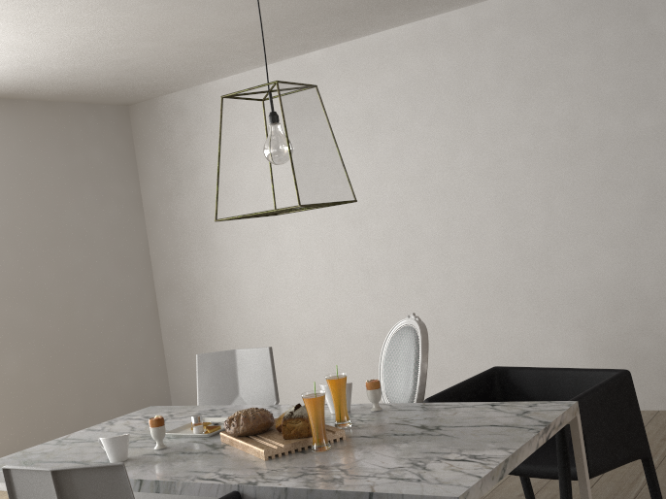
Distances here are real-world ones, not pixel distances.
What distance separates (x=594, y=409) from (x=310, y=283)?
10.4 ft

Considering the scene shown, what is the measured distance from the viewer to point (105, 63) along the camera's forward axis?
16.5 ft

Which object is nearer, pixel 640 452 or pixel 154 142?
pixel 640 452

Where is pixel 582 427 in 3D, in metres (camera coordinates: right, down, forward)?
(0.77, 0.55, 2.70)

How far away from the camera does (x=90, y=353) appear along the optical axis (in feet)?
19.5

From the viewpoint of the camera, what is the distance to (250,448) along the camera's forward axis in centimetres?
250

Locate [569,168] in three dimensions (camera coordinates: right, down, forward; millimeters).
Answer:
(1300, -447, 4791)

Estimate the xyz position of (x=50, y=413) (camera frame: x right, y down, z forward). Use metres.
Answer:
(-1.85, 1.08, 5.61)

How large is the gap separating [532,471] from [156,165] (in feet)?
14.0

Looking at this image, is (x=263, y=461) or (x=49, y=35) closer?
(x=263, y=461)

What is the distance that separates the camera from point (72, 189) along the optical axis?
19.6ft

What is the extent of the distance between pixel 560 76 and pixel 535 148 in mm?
413

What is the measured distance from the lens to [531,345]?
5003mm

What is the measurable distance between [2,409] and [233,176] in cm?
216

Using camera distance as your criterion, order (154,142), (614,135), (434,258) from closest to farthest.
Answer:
1. (614,135)
2. (434,258)
3. (154,142)

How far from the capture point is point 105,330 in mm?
6077

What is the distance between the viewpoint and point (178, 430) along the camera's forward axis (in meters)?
2.95

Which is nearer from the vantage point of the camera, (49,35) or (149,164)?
(49,35)

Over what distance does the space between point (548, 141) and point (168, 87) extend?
8.89 feet

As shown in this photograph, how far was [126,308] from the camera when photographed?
6.27 meters

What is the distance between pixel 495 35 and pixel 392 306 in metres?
1.75

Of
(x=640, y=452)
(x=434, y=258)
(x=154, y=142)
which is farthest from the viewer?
(x=154, y=142)

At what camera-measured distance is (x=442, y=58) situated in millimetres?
5122
